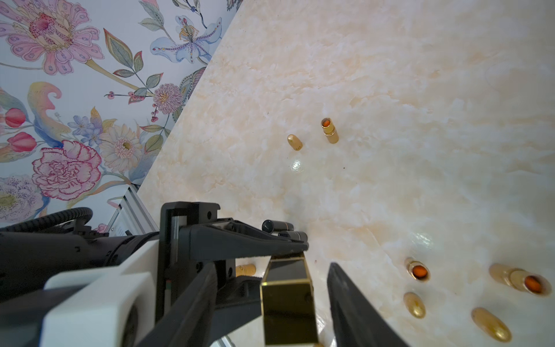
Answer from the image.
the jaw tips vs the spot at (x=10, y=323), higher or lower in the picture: Higher.
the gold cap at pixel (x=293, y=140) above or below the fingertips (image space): Above.
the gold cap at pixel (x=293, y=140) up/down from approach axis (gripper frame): Down 1.1 inches.
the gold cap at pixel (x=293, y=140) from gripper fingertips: 10.5 inches.
